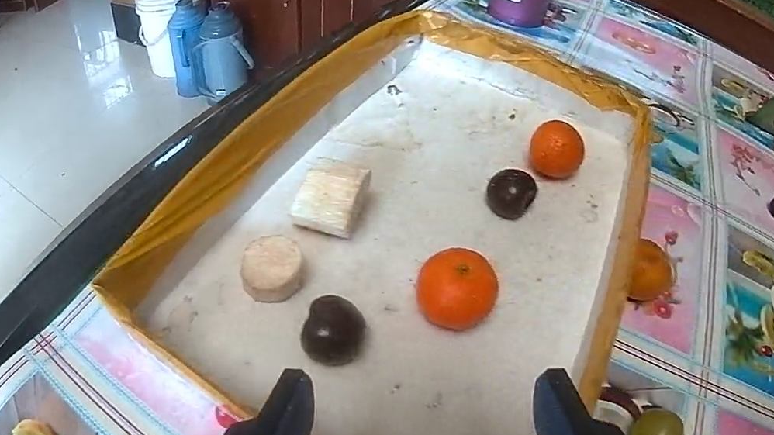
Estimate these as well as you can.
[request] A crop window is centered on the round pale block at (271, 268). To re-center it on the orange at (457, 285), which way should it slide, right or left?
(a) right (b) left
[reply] a
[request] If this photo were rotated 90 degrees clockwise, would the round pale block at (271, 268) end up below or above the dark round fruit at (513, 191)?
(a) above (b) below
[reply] a
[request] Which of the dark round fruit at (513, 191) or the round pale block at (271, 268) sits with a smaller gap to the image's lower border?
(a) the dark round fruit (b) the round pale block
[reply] b
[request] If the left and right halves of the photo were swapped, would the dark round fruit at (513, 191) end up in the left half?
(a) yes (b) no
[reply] a
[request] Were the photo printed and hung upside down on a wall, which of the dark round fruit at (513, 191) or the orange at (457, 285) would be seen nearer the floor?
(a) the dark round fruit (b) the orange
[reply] a
